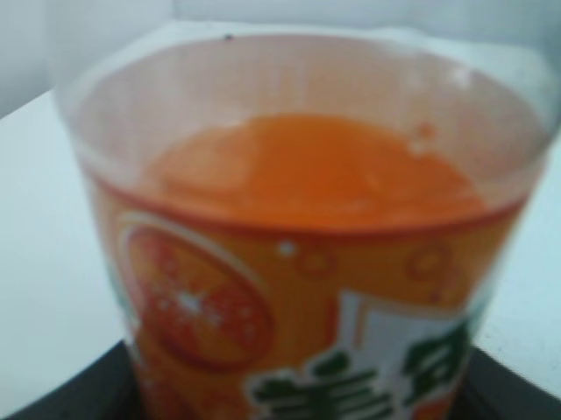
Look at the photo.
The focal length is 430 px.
20 centimetres: is point (x=46, y=233) farther than that from the camera?
(A) No (B) Yes
(B)
21 centimetres: is point (x=37, y=122) farther than that from the camera?
(A) No (B) Yes
(B)
10 centimetres: is point (x=557, y=364) farther than that from the camera?
(A) Yes (B) No
(A)
22 centimetres: is point (x=10, y=32) farther than that from the camera?
(A) Yes (B) No
(A)
20 centimetres: is point (x=20, y=158) farther than that from the camera?
(A) Yes (B) No
(A)
